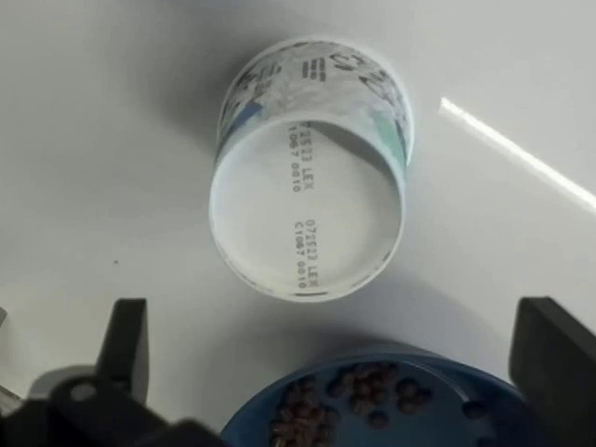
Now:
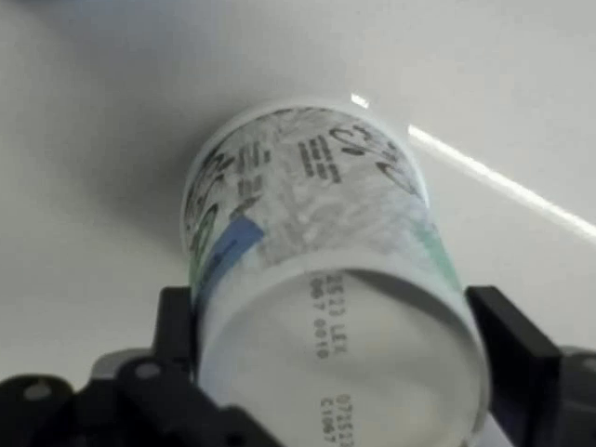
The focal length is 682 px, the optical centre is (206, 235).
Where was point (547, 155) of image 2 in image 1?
[529, 95]
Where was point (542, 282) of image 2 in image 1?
[518, 201]
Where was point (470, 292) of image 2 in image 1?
moved
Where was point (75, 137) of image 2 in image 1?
[157, 54]
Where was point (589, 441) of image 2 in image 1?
on the gripper
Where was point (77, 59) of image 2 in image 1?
out of view
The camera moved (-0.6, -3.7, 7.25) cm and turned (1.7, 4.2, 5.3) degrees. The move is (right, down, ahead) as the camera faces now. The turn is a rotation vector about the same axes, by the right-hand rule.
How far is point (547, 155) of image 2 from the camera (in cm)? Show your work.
Match in image 1: (529, 95)
Lens distortion: small
Without the rotation = (529, 95) rotated by (-1.7, -4.2, -5.3) degrees = (455, 94)
Disparity in x = 455 - 547 = -92 px
Pixels from centre = 455 - 206 = 249 px
Depth = (focal length * move right - pixels from centre * move ahead) / disparity = (682 * (-0.6) - 249 * 7.25) / (-92) = (-409.2 - 1805.25) / (-92) = -2214.45 / (-92) = 24.1 cm
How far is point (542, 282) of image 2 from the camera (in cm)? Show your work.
Match in image 1: (518, 201)
Lens distortion: small
Without the rotation = (518, 201) rotated by (-1.7, -4.2, -5.3) degrees = (456, 196)
Disparity in x = 456 - 542 = -86 px
Pixels from centre = 456 - 206 = 250 px
Depth = (focal length * move right - pixels from centre * move ahead) / disparity = (682 * (-0.6) - 250 * 7.25) / (-86) = (-409.2 - 1812.5) / (-86) = -2221.7 / (-86) = 25.8 cm
